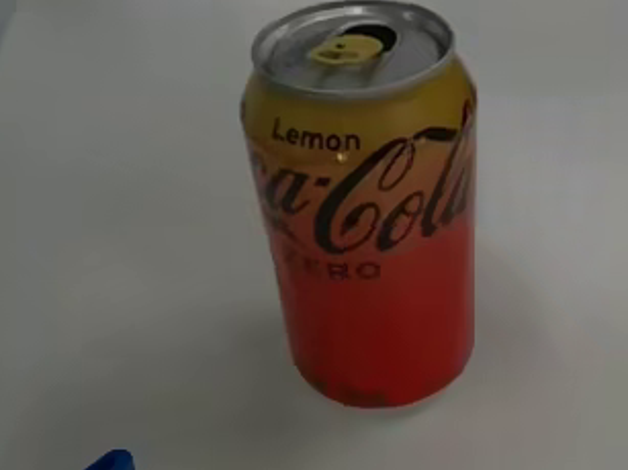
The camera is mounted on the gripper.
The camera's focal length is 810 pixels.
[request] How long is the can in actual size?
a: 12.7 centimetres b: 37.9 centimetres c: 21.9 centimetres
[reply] a: 12.7 centimetres
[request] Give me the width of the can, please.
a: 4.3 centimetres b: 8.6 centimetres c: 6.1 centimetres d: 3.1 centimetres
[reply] c: 6.1 centimetres
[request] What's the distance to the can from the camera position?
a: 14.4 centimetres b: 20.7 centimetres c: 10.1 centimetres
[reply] b: 20.7 centimetres
